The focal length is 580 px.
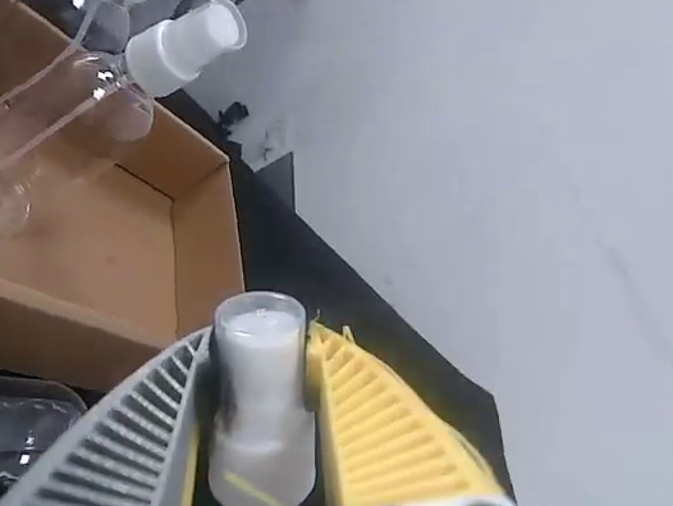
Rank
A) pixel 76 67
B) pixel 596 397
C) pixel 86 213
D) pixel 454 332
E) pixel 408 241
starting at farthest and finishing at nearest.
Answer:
pixel 408 241 → pixel 454 332 → pixel 596 397 → pixel 86 213 → pixel 76 67

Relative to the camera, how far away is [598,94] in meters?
1.02

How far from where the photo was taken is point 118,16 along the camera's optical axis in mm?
243

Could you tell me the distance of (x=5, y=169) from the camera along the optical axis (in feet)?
0.88

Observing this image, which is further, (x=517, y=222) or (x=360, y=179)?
(x=360, y=179)

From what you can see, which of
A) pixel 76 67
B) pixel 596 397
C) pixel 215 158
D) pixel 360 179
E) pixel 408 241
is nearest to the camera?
pixel 76 67

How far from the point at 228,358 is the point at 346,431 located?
0.03m

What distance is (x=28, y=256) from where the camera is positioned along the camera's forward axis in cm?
27.2

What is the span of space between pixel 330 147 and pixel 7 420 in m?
1.29

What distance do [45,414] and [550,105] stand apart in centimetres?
103.9

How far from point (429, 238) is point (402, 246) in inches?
2.43

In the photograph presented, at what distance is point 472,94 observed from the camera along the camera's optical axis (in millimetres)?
1212

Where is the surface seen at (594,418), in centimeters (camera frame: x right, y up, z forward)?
(35.0, -22.5, 81.4)

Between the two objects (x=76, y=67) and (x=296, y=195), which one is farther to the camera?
(x=296, y=195)

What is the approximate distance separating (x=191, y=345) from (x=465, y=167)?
42.22 inches

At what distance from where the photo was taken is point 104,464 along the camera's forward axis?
87 millimetres

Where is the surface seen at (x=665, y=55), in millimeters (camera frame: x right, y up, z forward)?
(526, 315, 972)

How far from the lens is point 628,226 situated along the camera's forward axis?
89.4 centimetres

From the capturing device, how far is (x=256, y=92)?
1824mm

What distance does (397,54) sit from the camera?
1434mm

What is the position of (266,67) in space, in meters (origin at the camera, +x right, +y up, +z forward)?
(-0.220, 0.585, 1.838)

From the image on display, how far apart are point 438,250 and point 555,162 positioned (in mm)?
249

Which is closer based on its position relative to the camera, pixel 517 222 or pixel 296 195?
pixel 517 222
